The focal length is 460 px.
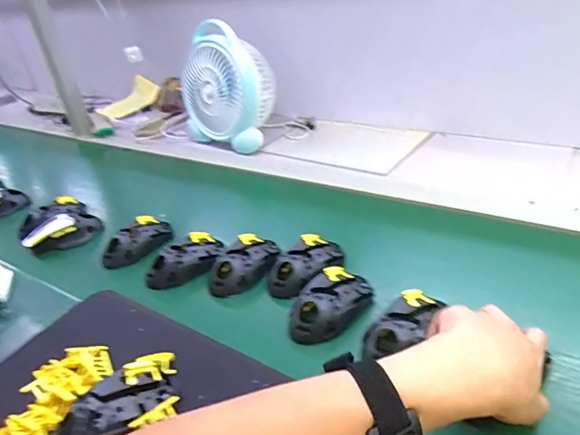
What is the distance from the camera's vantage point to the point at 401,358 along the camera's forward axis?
30.9 cm

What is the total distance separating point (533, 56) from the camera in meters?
1.549

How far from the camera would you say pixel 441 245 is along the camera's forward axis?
0.768 metres

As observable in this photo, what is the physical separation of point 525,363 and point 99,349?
1.418ft

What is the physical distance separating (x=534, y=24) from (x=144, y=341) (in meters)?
1.570

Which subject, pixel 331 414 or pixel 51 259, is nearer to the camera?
pixel 331 414

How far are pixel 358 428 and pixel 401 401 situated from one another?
0.032 metres

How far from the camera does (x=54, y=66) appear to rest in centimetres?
111.2

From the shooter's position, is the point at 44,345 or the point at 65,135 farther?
the point at 65,135

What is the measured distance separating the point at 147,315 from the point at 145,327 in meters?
0.026

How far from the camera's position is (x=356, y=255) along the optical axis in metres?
0.869

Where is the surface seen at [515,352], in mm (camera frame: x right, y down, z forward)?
(161, 96, 327)

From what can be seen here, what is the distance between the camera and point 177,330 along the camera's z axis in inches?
21.32

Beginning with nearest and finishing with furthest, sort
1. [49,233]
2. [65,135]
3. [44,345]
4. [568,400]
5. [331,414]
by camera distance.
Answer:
1. [331,414]
2. [568,400]
3. [44,345]
4. [49,233]
5. [65,135]

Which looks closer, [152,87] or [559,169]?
[559,169]

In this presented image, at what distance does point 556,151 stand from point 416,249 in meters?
0.318

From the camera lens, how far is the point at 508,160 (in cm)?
81.4

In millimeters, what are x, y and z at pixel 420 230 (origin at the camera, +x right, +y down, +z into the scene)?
(223, 21, 783)

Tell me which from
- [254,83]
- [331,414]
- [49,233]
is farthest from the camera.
[254,83]

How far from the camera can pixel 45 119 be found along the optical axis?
57.24 inches

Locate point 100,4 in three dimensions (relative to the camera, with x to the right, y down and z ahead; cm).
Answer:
(-48.8, -54.7, 118.2)

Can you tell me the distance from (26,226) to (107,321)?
36.1 cm

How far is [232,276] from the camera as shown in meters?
0.596
